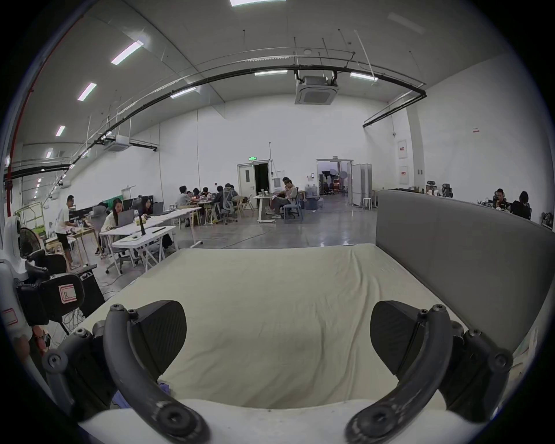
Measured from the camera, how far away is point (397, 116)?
17.692 feet

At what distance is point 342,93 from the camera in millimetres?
5681

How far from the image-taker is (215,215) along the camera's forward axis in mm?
4922

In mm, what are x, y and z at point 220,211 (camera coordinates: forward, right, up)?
(4762, -1729, 331)

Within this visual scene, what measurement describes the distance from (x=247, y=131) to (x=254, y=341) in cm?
763.0

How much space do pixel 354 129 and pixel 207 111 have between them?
7.051 m

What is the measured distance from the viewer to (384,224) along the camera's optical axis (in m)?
1.171

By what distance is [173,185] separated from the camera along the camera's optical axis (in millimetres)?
7218

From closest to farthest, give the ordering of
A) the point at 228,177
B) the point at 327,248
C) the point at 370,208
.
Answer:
the point at 327,248
the point at 370,208
the point at 228,177

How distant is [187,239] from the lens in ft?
11.806

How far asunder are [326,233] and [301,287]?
9.085ft

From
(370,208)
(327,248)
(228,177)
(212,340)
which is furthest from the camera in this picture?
(228,177)

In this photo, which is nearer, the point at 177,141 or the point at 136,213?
the point at 136,213

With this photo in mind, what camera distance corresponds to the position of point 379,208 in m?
1.248

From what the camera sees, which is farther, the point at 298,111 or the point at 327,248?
the point at 298,111

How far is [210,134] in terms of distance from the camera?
6.621m

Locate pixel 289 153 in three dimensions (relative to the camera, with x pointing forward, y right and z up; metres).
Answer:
(6.700, 0.521, 2.986)

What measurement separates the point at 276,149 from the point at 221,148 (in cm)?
251.9

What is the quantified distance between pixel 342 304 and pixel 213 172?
25.005 feet

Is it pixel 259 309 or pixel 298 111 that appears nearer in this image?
pixel 259 309

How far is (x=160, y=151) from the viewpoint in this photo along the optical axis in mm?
6837

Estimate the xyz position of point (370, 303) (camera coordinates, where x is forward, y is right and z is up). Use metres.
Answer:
(0.660, 0.456, -0.397)

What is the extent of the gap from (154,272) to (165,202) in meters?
8.268
